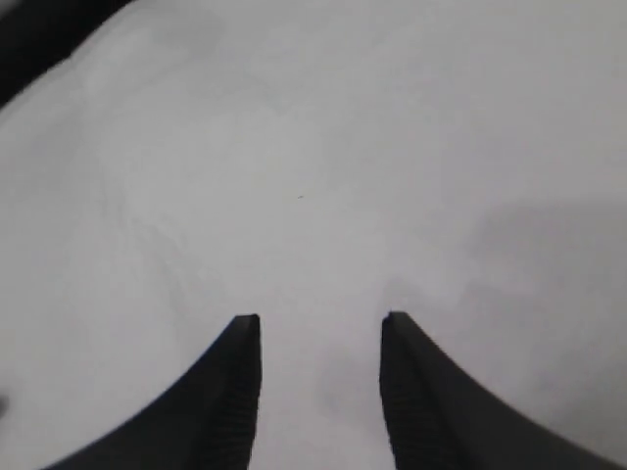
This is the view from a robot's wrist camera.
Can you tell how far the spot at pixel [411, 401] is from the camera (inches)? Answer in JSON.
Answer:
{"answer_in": 3.8}
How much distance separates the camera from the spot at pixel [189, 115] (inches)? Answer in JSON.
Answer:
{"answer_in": 14.4}
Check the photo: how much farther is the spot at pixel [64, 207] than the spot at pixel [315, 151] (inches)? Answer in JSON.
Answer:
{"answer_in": 2.6}
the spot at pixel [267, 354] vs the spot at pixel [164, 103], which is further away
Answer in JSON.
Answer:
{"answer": "spot at pixel [164, 103]"}
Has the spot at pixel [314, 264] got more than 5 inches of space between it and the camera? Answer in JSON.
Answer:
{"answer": true}
